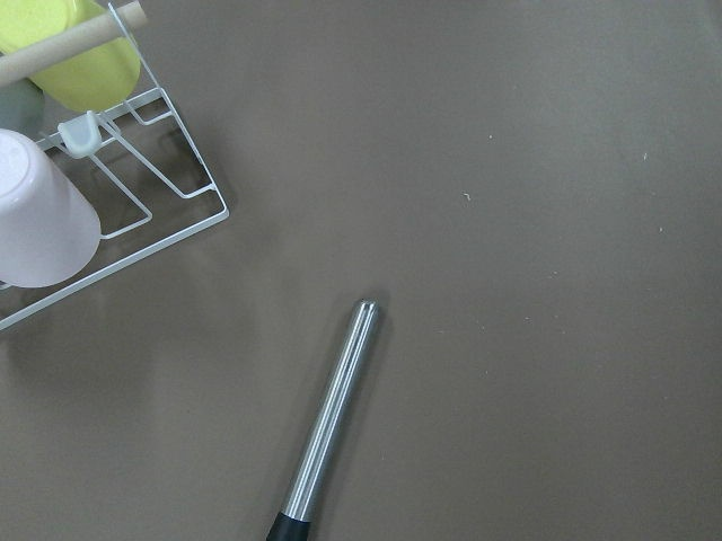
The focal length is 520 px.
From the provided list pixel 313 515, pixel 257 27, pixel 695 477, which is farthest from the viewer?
pixel 257 27

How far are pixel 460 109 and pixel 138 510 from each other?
0.43 m

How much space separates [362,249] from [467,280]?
0.09 meters

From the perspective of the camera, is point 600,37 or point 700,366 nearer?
point 700,366

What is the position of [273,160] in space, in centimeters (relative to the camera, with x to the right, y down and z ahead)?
(-7.8, -10.0, 46.5)

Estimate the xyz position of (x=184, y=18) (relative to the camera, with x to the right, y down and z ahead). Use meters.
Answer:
(-0.166, -0.239, 0.491)

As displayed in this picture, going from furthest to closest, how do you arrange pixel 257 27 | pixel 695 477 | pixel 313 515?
1. pixel 257 27
2. pixel 695 477
3. pixel 313 515

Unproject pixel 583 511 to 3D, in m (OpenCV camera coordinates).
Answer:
(0.176, 0.189, 0.415)

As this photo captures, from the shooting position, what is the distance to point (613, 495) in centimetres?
41.9

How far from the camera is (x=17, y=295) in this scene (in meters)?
0.42

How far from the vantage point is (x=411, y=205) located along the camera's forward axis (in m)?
0.46

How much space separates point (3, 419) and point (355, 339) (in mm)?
277

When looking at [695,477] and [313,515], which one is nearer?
[313,515]

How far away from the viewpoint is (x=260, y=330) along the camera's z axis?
1.411ft

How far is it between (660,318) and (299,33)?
1.370ft

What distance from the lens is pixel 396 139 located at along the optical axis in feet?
1.57

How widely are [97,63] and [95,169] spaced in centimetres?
13.2

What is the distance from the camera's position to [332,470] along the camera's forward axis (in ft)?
1.34

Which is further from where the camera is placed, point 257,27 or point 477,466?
point 257,27

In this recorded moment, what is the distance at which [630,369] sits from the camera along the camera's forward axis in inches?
17.49

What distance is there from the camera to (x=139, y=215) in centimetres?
44.4

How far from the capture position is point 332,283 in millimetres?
443

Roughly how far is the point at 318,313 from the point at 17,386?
24.0 centimetres
